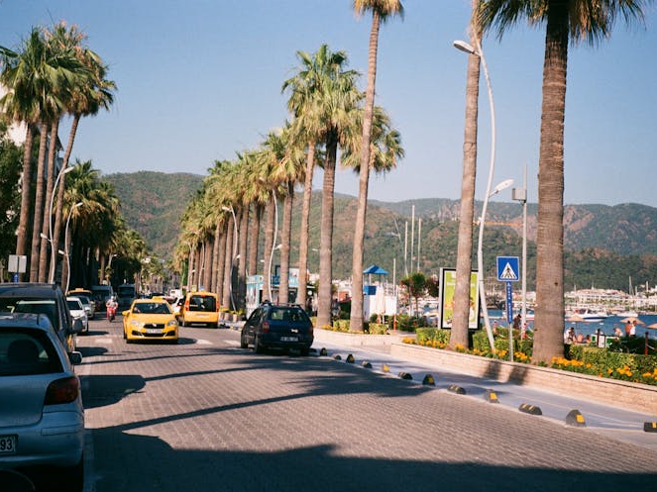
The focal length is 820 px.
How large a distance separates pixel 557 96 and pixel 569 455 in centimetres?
1230

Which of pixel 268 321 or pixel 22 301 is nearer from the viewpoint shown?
pixel 22 301

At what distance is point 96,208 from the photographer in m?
72.5

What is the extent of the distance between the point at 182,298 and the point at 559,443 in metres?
44.1

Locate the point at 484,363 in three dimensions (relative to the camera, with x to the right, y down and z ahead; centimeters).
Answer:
(437, 331, 2315)

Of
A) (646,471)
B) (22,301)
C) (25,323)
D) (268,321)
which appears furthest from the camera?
(268,321)

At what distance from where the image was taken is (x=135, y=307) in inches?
1180

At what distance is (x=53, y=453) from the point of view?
22.2 ft

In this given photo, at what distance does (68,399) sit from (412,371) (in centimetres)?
1718

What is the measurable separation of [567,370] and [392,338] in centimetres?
1824

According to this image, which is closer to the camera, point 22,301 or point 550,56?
point 22,301

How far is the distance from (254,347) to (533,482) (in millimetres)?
20046

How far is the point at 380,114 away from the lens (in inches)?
1675

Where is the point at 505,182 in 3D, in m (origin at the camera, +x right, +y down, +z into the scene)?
(5.96, -2.13, 27.69)

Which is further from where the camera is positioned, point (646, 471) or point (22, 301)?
point (22, 301)

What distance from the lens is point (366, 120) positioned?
1428 inches

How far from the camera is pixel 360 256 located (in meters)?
36.9

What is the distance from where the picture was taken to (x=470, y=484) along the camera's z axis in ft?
26.5

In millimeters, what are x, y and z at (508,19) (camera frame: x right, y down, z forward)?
(4619, -5811, 21090)

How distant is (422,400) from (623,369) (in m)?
5.15

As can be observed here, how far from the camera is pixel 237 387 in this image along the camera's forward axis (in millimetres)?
16421

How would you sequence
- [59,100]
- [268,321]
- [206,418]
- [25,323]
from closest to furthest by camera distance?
[25,323] → [206,418] → [268,321] → [59,100]

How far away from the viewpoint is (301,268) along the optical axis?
4314 cm
